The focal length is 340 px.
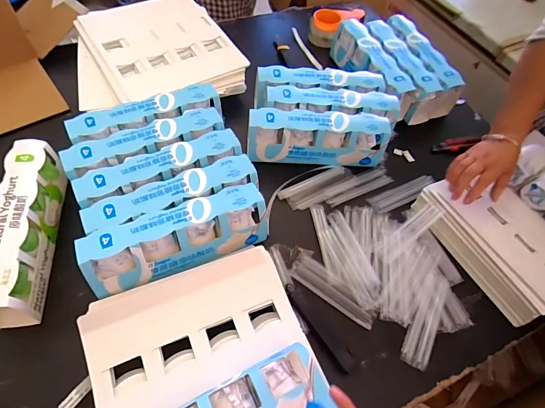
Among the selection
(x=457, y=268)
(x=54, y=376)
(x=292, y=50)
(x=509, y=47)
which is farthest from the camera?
(x=509, y=47)

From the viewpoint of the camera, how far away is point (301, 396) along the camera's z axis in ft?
1.281

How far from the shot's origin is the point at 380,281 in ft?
1.853

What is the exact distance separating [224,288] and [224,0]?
0.978m

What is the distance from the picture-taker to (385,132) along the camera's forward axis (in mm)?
648

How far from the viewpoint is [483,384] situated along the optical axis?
0.620 meters

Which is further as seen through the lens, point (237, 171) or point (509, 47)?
point (509, 47)

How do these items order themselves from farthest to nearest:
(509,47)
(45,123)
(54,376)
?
(509,47) → (45,123) → (54,376)

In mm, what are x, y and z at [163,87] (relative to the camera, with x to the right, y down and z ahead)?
(-222, -238, 692)

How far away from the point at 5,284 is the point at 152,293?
0.179m

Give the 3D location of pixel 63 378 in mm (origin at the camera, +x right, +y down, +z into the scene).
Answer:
(-283, 237, 460)

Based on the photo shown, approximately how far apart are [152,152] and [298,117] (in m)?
0.271

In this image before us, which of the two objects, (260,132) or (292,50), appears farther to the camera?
(292,50)

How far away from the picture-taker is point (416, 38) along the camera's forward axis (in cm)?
81.0

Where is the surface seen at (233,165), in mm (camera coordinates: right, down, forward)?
(-64, -64, 565)

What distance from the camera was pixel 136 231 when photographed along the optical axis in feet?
1.570

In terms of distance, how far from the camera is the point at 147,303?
471mm

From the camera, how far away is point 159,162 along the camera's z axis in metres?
0.553

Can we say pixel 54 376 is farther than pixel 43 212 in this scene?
No

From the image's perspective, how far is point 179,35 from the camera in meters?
0.756

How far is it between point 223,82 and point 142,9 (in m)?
0.290

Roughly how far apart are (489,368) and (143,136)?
0.751 metres

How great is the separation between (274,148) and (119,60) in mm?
373
